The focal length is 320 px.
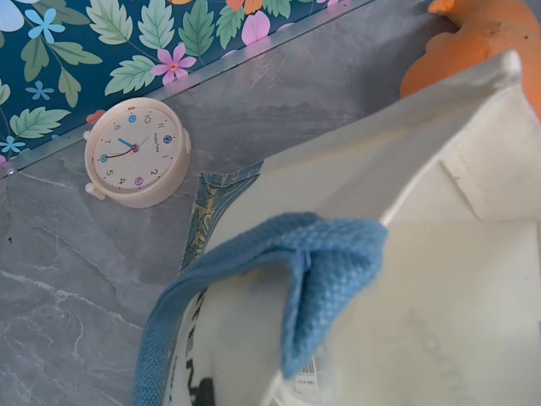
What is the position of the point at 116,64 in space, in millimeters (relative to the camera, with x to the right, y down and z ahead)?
(-197, -164, 387)

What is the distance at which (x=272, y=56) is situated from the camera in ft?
1.452

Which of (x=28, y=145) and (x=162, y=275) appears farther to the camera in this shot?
(x=28, y=145)

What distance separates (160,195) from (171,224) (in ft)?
0.115

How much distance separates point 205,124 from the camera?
1.359 feet

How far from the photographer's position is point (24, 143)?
414 mm

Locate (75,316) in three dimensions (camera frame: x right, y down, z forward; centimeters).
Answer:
(-22.8, 12.4, 34.1)

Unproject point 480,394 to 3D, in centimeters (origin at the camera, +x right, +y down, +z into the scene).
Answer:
(12.7, 11.1, 21.4)

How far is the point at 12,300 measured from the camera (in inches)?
13.80

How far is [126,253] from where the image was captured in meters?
0.362

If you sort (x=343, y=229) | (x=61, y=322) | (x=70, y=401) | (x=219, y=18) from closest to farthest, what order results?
(x=343, y=229) < (x=70, y=401) < (x=61, y=322) < (x=219, y=18)

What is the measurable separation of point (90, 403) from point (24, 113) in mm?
343

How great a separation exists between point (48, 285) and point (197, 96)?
0.296 m

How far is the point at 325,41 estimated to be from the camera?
0.444 metres

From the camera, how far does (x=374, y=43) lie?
1.434 feet

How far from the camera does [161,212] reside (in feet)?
1.235

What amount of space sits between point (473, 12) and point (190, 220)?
1.216 feet

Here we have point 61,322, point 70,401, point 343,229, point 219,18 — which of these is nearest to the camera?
point 343,229

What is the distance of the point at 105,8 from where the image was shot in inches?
13.07

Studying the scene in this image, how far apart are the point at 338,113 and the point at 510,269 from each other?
0.247m

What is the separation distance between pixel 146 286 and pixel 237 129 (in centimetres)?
21.2

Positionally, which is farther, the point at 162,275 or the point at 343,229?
the point at 162,275

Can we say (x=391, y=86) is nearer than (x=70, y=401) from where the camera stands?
No
